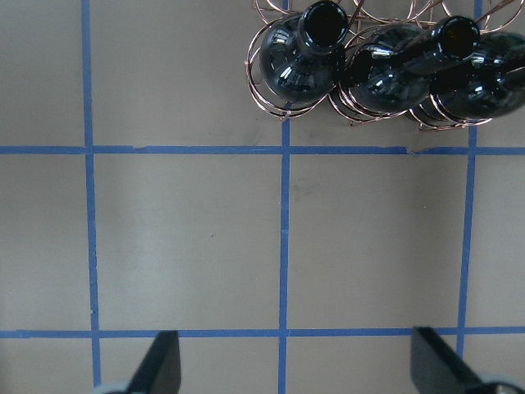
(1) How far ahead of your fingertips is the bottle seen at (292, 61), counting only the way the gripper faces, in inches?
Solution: About 5.9 in
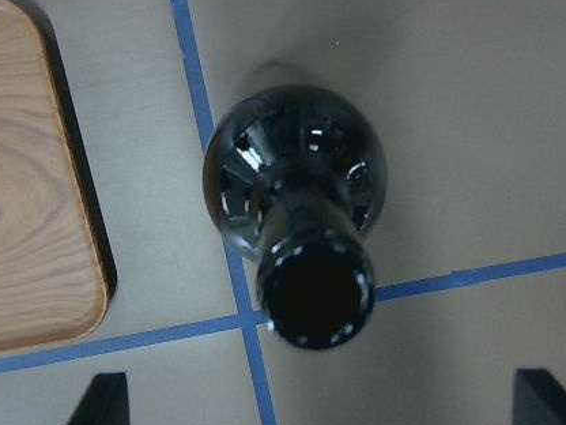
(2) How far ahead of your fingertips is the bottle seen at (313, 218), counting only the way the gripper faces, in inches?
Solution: About 2.0 in
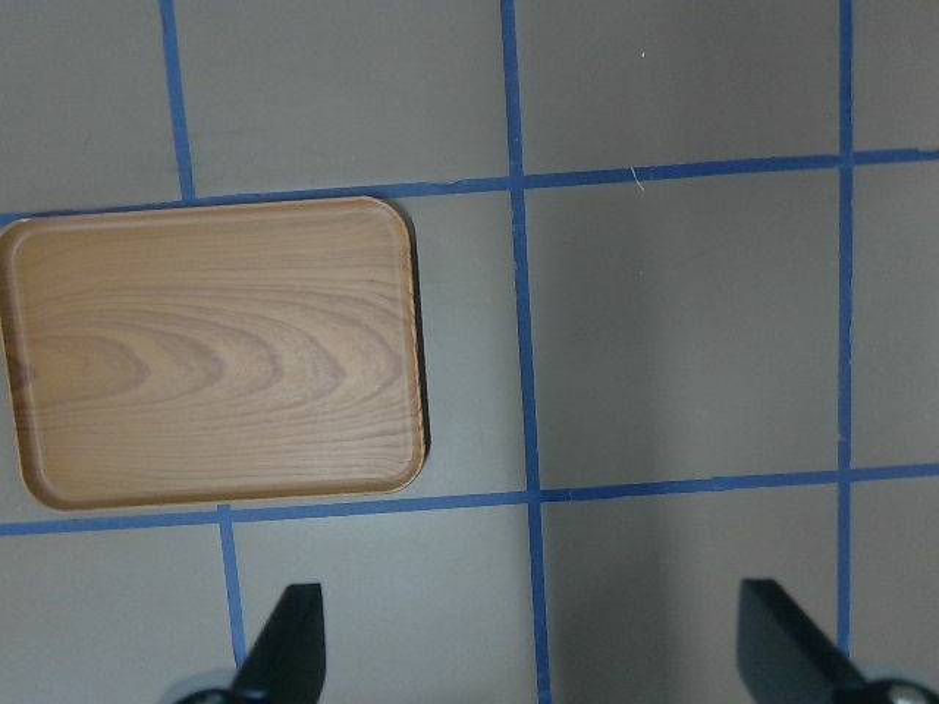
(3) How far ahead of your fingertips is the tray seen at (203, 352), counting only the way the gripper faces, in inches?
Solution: About 14.0 in
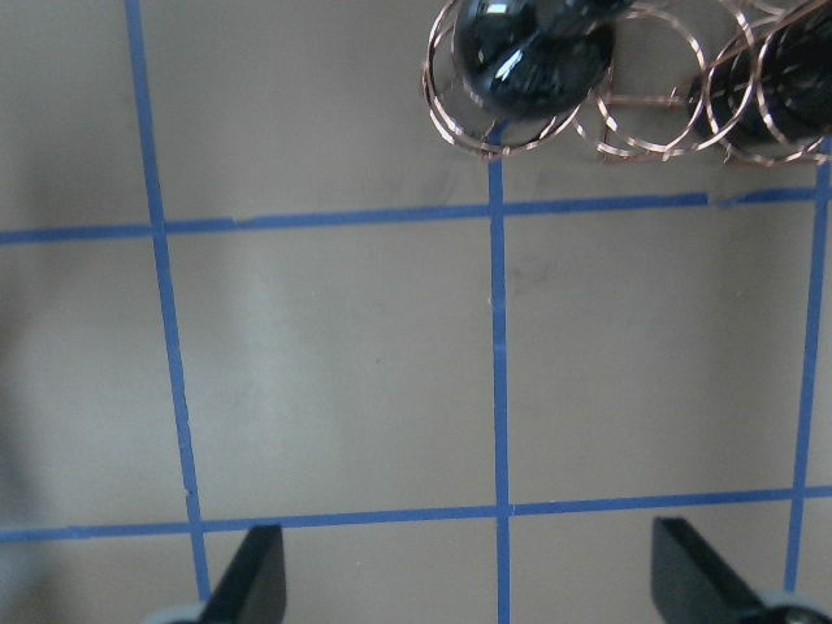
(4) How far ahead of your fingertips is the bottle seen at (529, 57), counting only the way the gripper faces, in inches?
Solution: About 4.1 in
